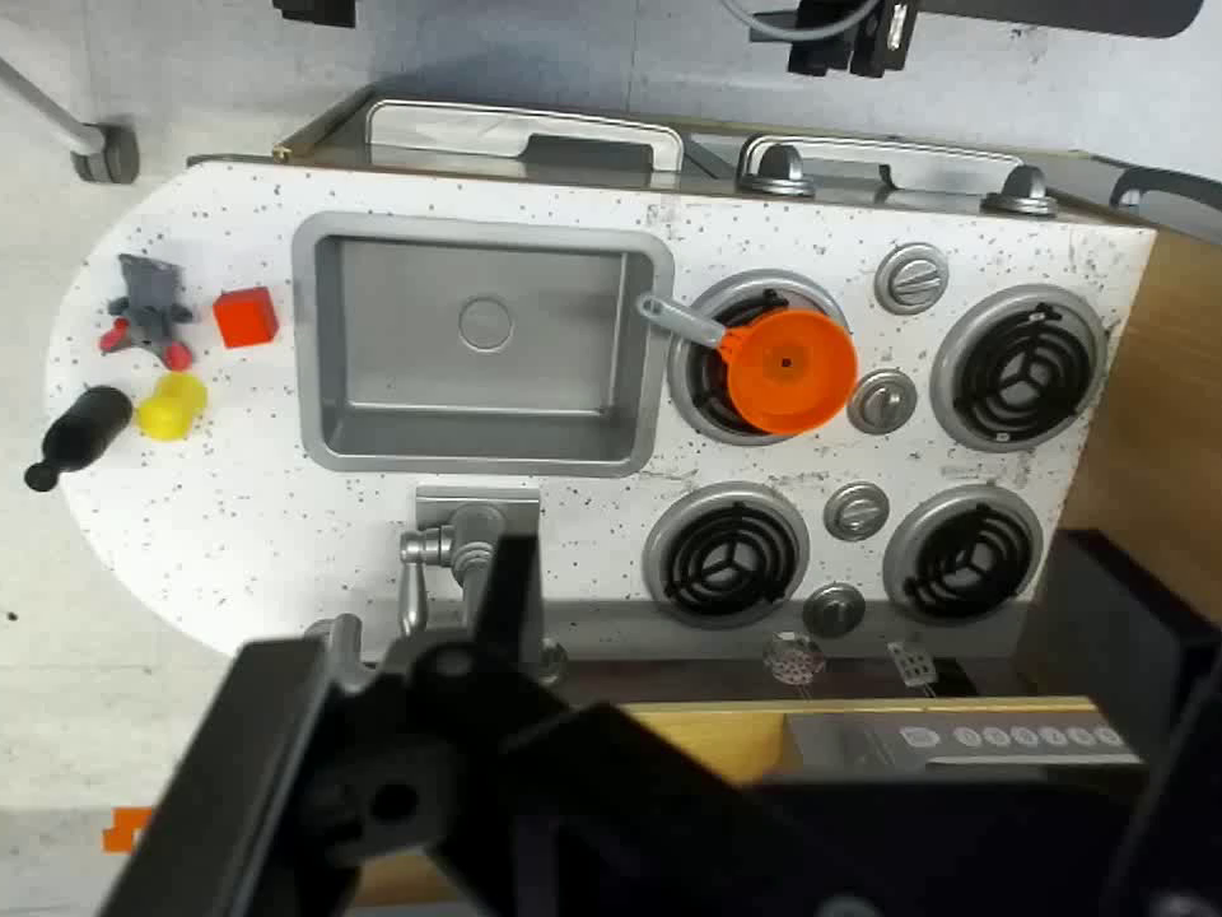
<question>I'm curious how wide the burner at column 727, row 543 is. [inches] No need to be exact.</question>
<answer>5</answer>
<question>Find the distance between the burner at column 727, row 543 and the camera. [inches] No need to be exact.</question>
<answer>29</answer>
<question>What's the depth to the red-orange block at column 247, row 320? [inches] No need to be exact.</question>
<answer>23</answer>
